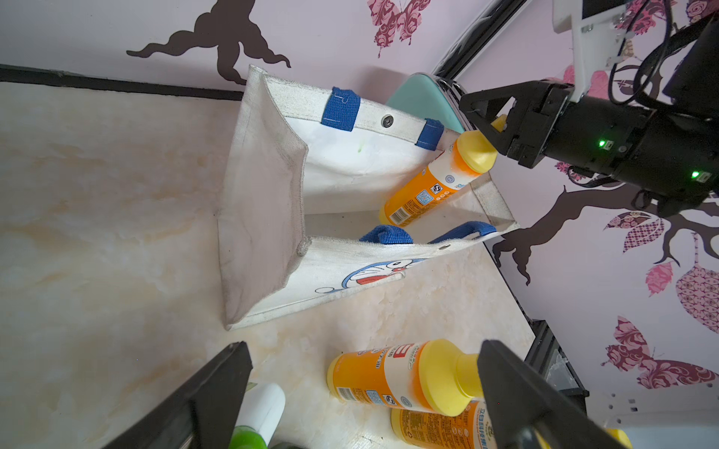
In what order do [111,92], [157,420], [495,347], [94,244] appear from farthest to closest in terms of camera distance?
[111,92] → [94,244] → [495,347] → [157,420]

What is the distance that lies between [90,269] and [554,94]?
1.577ft

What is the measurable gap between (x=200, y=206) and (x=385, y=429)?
400 millimetres

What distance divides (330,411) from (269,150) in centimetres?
32.3

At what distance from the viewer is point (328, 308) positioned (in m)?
0.392

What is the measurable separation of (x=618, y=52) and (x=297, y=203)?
0.286 meters

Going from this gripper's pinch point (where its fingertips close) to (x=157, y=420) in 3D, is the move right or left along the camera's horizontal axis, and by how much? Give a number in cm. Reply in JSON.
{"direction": "left", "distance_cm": 5.1}

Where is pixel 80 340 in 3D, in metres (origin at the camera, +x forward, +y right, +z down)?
(0.240, -0.270, 0.113)

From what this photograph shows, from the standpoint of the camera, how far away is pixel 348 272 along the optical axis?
0.836 feet

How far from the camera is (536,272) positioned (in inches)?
28.81

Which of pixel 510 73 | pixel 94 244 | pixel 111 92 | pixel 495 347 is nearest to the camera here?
pixel 495 347

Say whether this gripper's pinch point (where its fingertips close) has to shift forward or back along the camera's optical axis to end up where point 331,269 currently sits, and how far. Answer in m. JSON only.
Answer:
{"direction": "forward", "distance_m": 0.126}

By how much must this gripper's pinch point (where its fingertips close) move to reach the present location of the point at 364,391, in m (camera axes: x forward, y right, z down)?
(0.180, 0.003, 0.130)

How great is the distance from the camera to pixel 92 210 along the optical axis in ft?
0.933

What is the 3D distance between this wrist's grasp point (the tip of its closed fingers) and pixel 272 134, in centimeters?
16.5

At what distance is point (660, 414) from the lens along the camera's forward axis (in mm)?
340

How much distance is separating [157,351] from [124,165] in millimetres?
219

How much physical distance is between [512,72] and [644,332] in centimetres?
68.4

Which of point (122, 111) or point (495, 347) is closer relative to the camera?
point (495, 347)

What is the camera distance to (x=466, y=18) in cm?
67.2

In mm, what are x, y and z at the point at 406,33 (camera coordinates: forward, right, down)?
(609, 107, -413)

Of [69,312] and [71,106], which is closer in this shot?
[69,312]

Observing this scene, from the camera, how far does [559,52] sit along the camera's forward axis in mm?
606

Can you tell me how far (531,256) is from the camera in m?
0.734

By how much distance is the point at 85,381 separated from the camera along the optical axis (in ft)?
0.761

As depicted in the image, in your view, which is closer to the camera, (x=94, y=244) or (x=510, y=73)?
(x=94, y=244)

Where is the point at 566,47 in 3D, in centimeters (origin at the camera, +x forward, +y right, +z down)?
(59.7, 48.7, -37.4)
